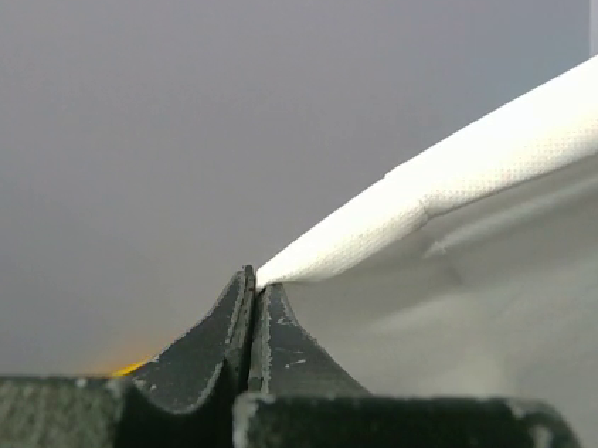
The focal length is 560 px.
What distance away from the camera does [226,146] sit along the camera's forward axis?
76.9 centimetres

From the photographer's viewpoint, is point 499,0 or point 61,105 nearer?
point 61,105

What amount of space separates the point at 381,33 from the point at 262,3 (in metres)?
0.19

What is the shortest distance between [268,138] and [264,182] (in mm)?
66

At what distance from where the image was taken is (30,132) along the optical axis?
0.65 m

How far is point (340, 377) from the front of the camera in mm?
81

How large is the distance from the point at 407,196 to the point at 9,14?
594 mm

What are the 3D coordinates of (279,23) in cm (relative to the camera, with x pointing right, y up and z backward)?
(-2.6, 26.6, -73.3)

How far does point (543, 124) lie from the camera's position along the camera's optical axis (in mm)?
165

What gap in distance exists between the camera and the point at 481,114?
946 mm

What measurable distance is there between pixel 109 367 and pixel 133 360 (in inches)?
1.43

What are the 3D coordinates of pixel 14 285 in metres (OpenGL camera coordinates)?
(-0.375, -0.081, -0.717)

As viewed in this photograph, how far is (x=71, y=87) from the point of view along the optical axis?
652mm

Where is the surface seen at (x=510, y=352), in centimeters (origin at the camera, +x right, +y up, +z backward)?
(10.0, -6.1, -26.6)

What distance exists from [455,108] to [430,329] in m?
0.74

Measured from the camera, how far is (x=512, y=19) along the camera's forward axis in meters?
0.90

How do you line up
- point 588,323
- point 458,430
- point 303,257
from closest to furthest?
point 458,430 → point 303,257 → point 588,323

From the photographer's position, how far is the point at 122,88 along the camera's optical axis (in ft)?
2.23

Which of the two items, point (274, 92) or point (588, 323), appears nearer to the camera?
point (588, 323)

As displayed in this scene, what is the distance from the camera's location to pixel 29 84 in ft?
2.07

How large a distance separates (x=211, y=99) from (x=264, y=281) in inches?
24.97

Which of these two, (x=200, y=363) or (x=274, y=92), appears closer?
(x=200, y=363)

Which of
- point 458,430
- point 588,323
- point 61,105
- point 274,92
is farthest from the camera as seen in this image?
point 274,92
